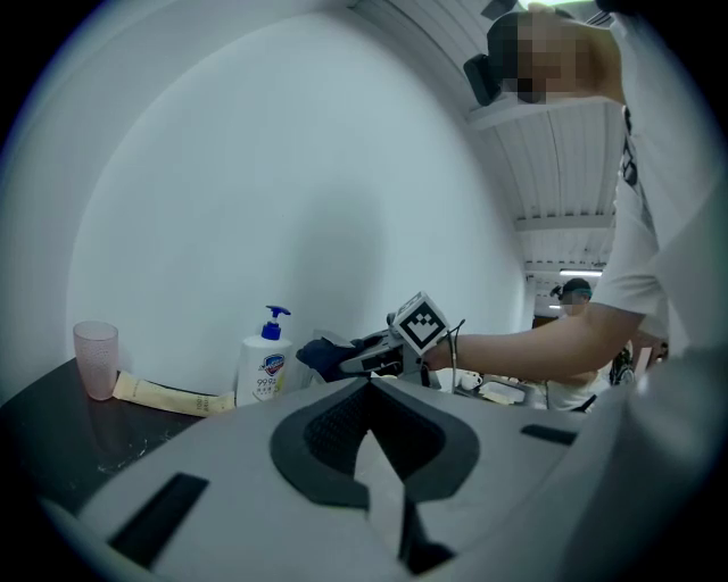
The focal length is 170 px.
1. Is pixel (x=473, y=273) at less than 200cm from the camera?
Yes.
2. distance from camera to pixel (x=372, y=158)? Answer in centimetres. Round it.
Approximately 46cm.
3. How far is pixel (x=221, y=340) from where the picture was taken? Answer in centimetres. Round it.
Approximately 26cm.
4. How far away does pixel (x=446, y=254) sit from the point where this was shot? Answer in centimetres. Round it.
Approximately 71cm.
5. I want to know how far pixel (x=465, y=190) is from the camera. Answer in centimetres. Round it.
Approximately 88cm.
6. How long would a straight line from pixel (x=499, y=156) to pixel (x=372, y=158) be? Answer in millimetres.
Approximately 2020mm.
